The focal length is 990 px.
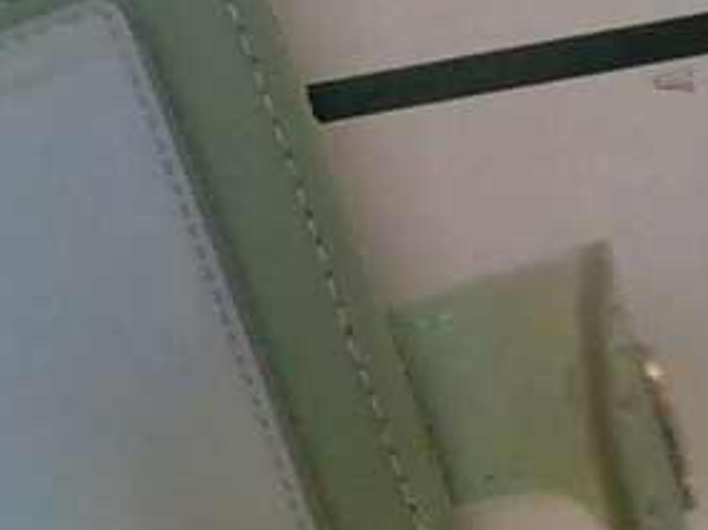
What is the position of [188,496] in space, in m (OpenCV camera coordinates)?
(-0.016, 0.023, 0.098)

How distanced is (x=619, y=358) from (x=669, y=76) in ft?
0.09

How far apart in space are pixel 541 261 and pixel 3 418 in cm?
5.6

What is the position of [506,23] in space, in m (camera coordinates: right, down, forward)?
(0.015, -0.024, 0.097)

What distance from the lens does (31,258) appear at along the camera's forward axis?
0.10 metres

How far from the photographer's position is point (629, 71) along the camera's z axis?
97 mm

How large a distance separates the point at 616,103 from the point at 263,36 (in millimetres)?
35

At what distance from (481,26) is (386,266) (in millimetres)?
25

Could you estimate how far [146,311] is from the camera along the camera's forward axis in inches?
3.80

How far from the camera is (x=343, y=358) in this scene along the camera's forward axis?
97mm

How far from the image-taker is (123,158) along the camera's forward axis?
9.6cm

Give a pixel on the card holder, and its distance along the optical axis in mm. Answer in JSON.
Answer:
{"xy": [286, 228], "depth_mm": 96}

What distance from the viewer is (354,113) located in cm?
9.8

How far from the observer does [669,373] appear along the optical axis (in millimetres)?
98

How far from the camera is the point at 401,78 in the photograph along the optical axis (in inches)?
3.85
